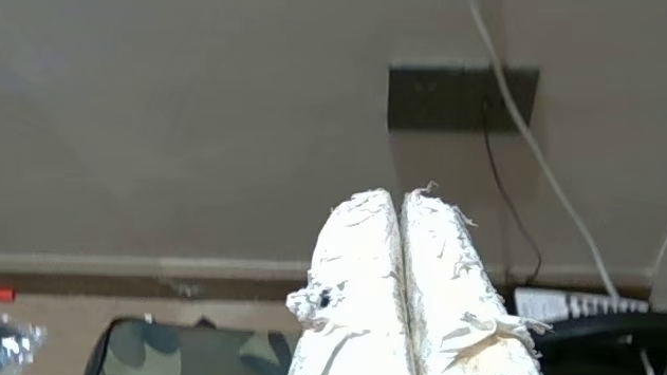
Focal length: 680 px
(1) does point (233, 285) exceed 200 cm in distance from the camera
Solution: no
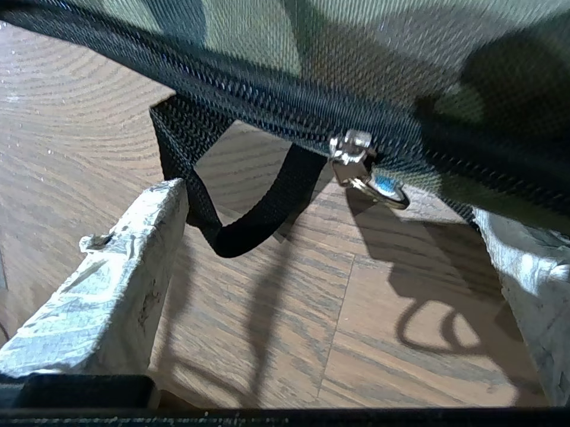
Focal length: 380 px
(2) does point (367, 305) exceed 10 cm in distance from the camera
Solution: yes
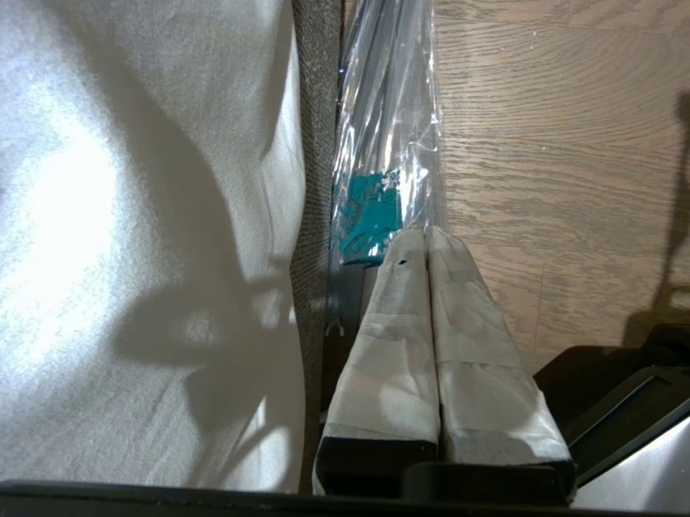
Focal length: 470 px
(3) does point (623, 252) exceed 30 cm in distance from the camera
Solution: yes
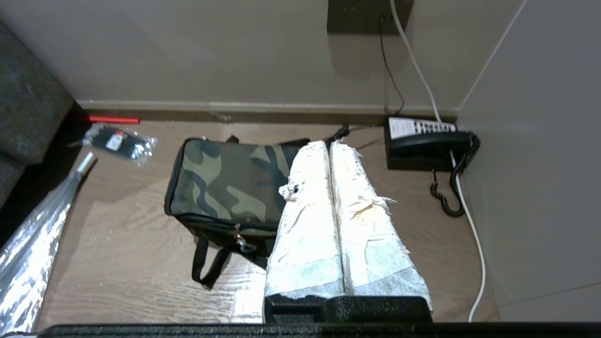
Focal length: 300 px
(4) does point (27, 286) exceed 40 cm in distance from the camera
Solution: yes
